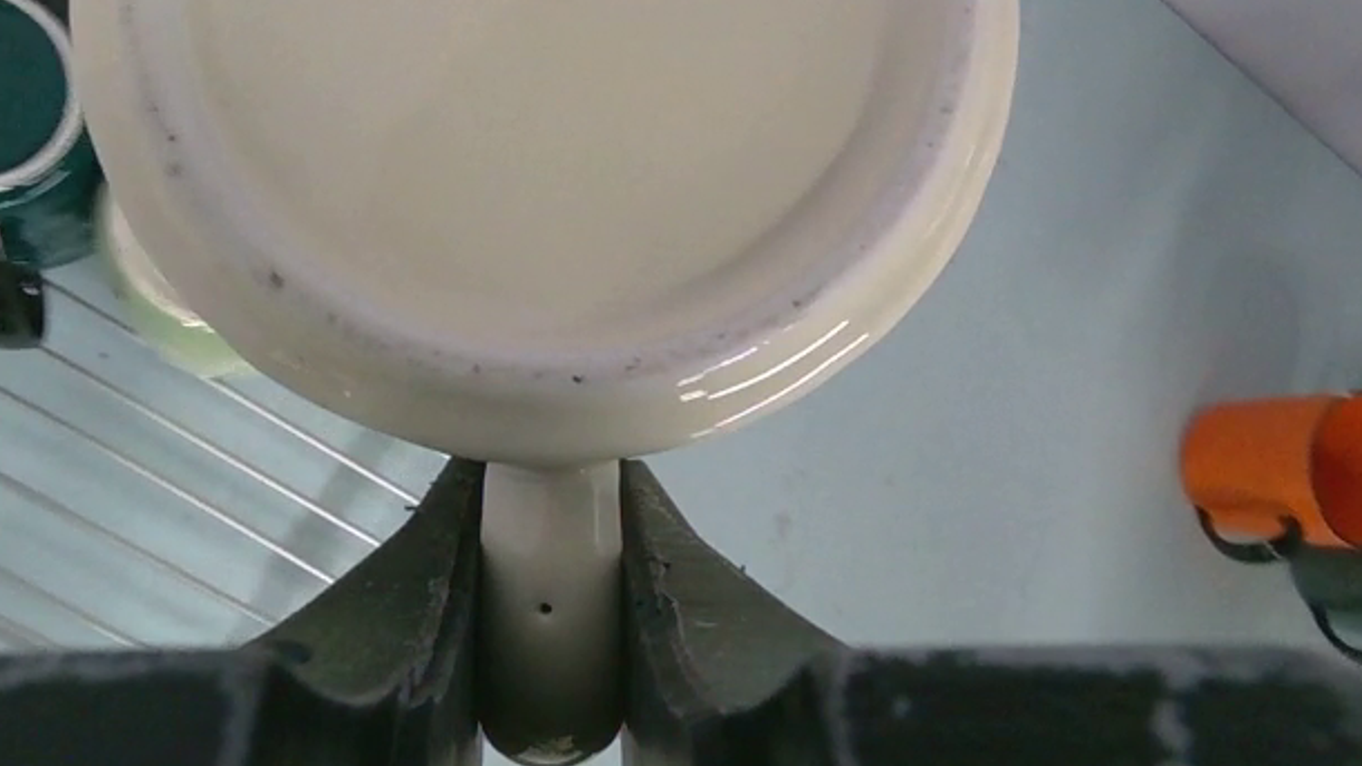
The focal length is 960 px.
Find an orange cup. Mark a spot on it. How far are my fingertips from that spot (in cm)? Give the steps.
Where the fingertips would meet: pixel (568, 480), depth ≈ 14.9 cm
Orange cup: pixel (1300, 467), depth ≈ 52.0 cm
Ahead = object depth − fingertip depth = 52.0 − 14.9 = 37.1 cm
Right of the fingertips ≈ 39.6 cm
Down from the fingertips ≈ 3.8 cm
Straight-line distance = √(ahead² + right² + down²) = √(37.1² + 39.6² + 3.8²) = 54.4 cm
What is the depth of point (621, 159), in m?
0.10
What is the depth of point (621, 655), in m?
0.11
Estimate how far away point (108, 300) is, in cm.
42.0
